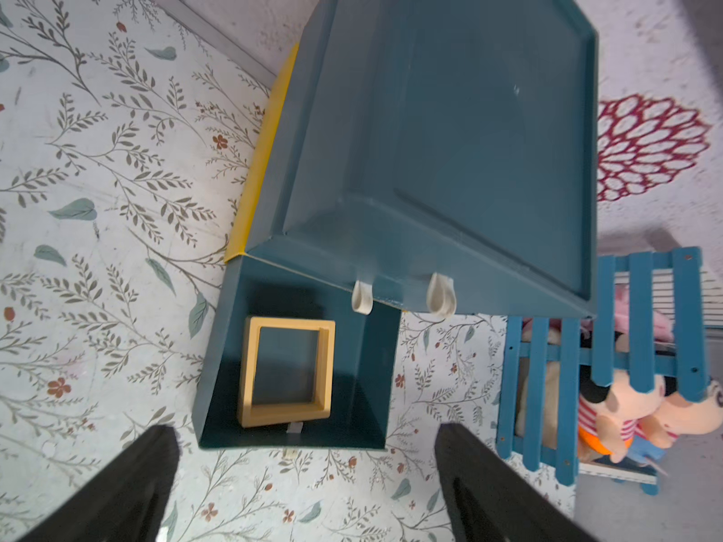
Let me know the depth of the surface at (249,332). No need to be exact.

I'd estimate 0.27 m.

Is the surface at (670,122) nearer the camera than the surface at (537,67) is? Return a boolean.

False

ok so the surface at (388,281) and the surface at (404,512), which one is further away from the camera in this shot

It would be the surface at (404,512).

